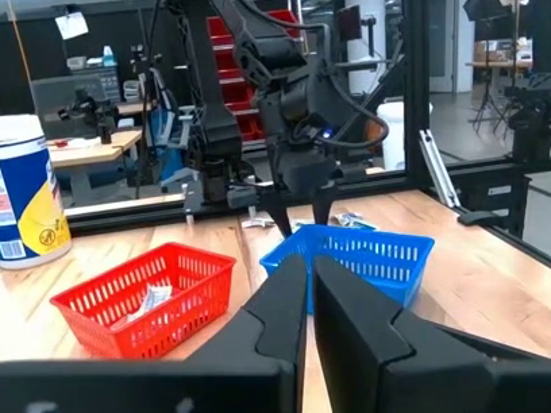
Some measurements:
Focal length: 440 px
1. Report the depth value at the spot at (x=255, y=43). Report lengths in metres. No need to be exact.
about 0.53 m
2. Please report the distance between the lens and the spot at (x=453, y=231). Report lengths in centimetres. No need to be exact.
about 62 cm
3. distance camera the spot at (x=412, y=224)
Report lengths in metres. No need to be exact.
about 0.65 m
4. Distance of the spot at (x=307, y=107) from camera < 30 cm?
no
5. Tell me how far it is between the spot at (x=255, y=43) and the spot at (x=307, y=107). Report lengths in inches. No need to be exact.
about 4 in
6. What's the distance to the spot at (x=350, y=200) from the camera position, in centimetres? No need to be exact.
about 79 cm
